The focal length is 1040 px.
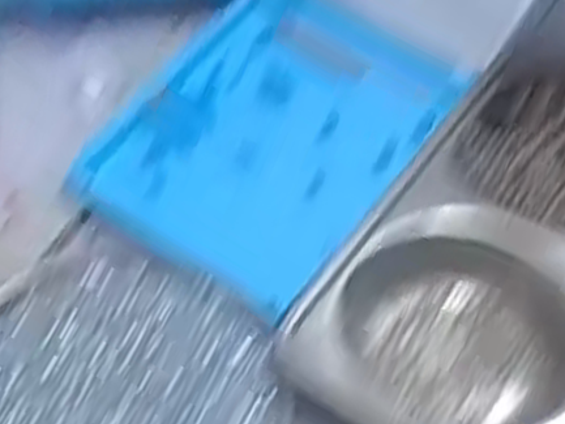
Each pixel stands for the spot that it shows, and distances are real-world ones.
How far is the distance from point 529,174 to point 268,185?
0.383 ft

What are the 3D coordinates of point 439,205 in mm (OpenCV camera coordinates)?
(67, -3, 446)

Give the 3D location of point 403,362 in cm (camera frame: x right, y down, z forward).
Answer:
(5.0, 6.2, 42.9)

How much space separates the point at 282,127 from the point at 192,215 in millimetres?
63

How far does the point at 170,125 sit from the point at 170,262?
0.084m

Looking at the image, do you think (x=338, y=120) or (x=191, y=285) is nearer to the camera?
(x=191, y=285)

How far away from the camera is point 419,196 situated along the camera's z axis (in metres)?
0.449

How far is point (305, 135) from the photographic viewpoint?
493 millimetres

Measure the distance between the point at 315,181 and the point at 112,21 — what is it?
0.463 feet

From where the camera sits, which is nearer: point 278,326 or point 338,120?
point 278,326

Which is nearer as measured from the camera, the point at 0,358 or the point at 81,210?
the point at 0,358

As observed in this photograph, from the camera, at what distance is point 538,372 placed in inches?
16.88

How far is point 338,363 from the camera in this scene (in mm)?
421

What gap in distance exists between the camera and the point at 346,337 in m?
0.429

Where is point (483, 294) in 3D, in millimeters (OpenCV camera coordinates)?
(88, 36, 453)

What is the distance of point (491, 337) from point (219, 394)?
0.389ft

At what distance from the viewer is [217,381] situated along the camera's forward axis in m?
0.418

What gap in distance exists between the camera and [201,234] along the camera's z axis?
47.0 cm

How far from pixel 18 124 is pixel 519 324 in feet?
0.826

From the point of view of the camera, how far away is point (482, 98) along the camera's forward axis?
475mm

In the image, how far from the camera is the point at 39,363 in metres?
0.424
